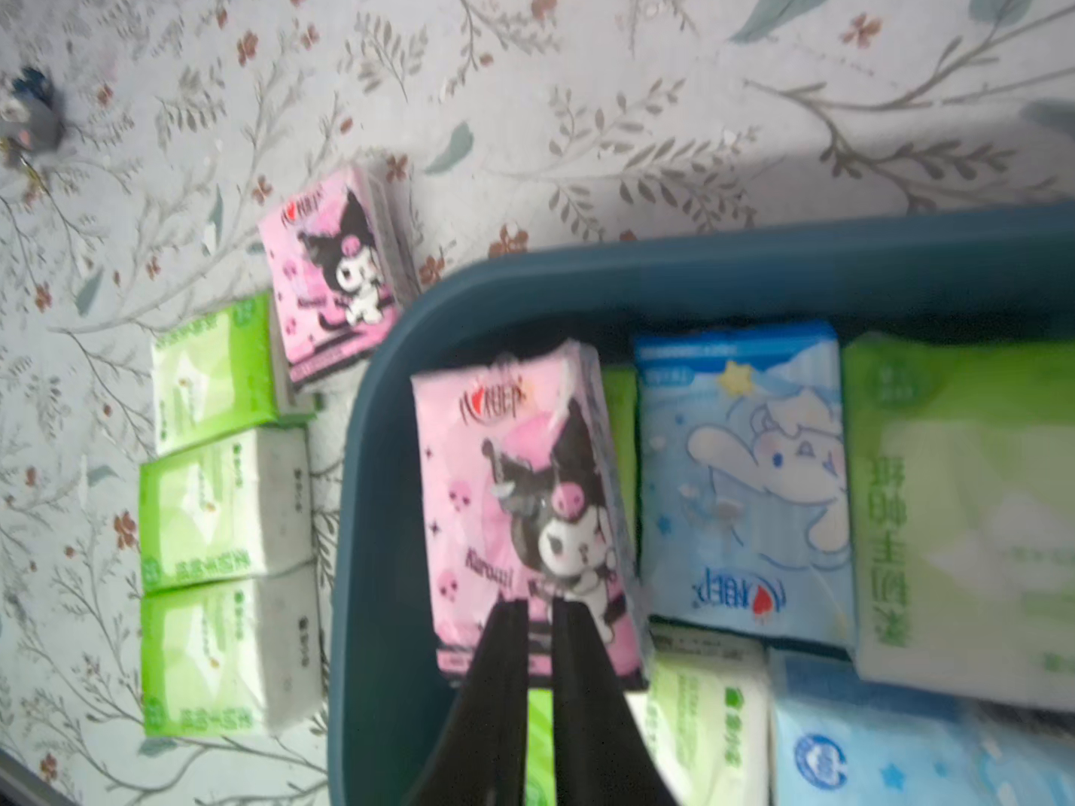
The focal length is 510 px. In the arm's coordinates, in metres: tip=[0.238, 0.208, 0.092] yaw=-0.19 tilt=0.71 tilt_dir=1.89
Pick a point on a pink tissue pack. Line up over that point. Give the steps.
Pink tissue pack: at (526, 534)
Where the gripper would land: (634, 543)
Offset right in the image ≈ -0.011 m
Offset up in the image ≈ 0.013 m
Image right, in the arm's axes = (cos(yaw), sin(yaw)) = (cos(-0.19), sin(-0.19)) = (0.982, -0.189)
Image up, in the arm's axes = (-sin(yaw), cos(yaw)) = (0.189, 0.982)
Move = offset right × image right + offset up × image up = -0.011 × (0.982, -0.189) + 0.013 × (0.189, 0.982) = (-0.008, 0.015) m
Goal = tip + move = (0.238, 0.208) + (-0.008, 0.015) = (0.230, 0.223) m
Length of the move = √((-0.008)² + 0.015²) = 0.017 m
Lined up to begin with (within 0.02 m)? 0.017 < 0.02, so yes
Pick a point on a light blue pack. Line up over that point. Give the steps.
Light blue pack: at (742, 450)
Where the gripper would land: (634, 543)
Offset right in the image ≈ 0.036 m
Offset up in the image ≈ 0.031 m
Image right, in the arm's axes = (cos(yaw), sin(yaw)) = (cos(-0.19), sin(-0.19)) = (0.982, -0.189)
Image up, in the arm's axes = (-sin(yaw), cos(yaw)) = (0.189, 0.982)
Move = offset right × image right + offset up × image up = 0.036 × (0.982, -0.189) + 0.031 × (0.189, 0.982) = (0.041, 0.024) m
Goal = tip + move = (0.238, 0.208) + (0.041, 0.024) = (0.279, 0.232) m
Length of the move = √(0.041² + 0.024²) = 0.048 m
Lined up to begin with (within 0.02 m)? 0.048 ≥ 0.02, so no
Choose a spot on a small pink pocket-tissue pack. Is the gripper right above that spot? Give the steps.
Small pink pocket-tissue pack: at (345, 287)
Where the gripper would land: (634, 543)
Offset right in the image ≈ -0.102 m
Offset up in the image ≈ 0.084 m
Image right, in the arm's axes = (cos(yaw), sin(yaw)) = (cos(-0.19), sin(-0.19)) = (0.982, -0.189)
Image up, in the arm's axes = (-sin(yaw), cos(yaw)) = (0.189, 0.982)
Move = offset right × image right + offset up × image up = -0.102 × (0.982, -0.189) + 0.084 × (0.189, 0.982) = (-0.084, 0.102) m
Goal = tip + move = (0.238, 0.208) + (-0.084, 0.102) = (0.154, 0.310) m
Length of the move = √((-0.084)² + 0.102²) = 0.132 m
Lined up (within 0.02 m)? 0.132 ≥ 0.02, so no
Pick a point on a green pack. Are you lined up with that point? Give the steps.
Green pack: at (998, 578)
Where the gripper would land: (634, 543)
Offset right in the image ≈ 0.086 m
Offset up in the image ≈ 0.007 m (as if seen from straight overhead; perspective puts the point's pixel below the landing spot)
Image right, in the arm's axes = (cos(yaw), sin(yaw)) = (cos(-0.19), sin(-0.19)) = (0.982, -0.189)
Image up, in the arm's axes = (-sin(yaw), cos(yaw)) = (0.189, 0.982)
Move = offset right × image right + offset up × image up = 0.086 × (0.982, -0.189) + 0.007 × (0.189, 0.982) = (0.086, -0.009) m
Goal = tip + move = (0.238, 0.208) + (0.086, -0.009) = (0.324, 0.199) m
Length of the move = √(0.086² + (-0.009)²) = 0.086 m
Lined up (within 0.02 m)? 0.086 ≥ 0.02, so no
